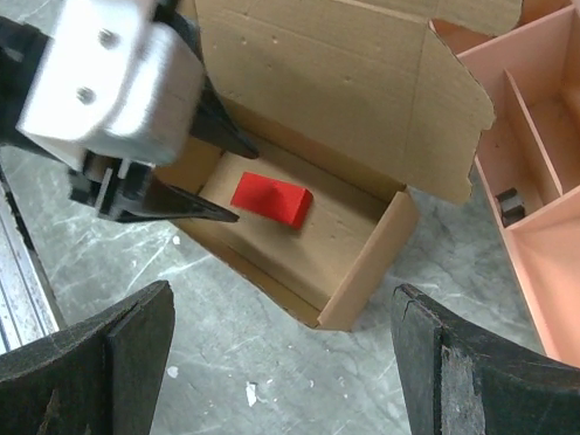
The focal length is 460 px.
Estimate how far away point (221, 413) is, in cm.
32.9
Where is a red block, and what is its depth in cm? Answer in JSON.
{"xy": [282, 201], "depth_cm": 33.4}
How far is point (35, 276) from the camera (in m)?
0.449
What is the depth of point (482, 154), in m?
0.288
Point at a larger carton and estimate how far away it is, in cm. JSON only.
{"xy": [329, 63], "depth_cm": 24.9}
